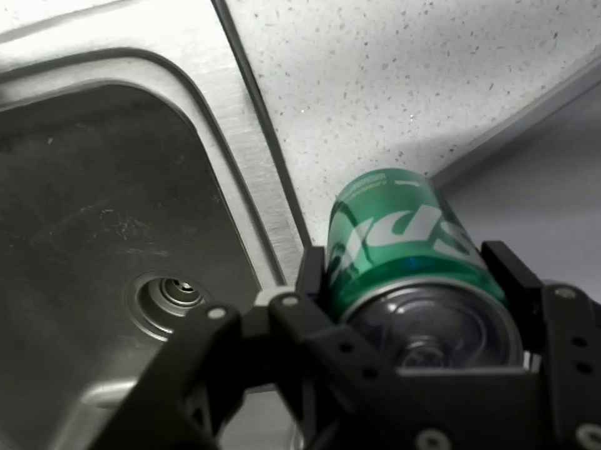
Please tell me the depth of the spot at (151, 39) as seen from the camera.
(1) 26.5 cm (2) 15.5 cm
(1) 26.5 cm
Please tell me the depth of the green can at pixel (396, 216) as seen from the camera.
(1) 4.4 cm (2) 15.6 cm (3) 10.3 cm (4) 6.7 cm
(2) 15.6 cm
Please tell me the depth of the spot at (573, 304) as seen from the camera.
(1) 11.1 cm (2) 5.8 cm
(1) 11.1 cm
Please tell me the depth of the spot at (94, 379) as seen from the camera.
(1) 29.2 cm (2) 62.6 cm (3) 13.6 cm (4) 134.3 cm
(2) 62.6 cm
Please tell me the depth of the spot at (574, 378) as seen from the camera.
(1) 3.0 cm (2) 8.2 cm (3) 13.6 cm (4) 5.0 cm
(2) 8.2 cm
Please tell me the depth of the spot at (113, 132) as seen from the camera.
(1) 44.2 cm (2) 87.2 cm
(1) 44.2 cm
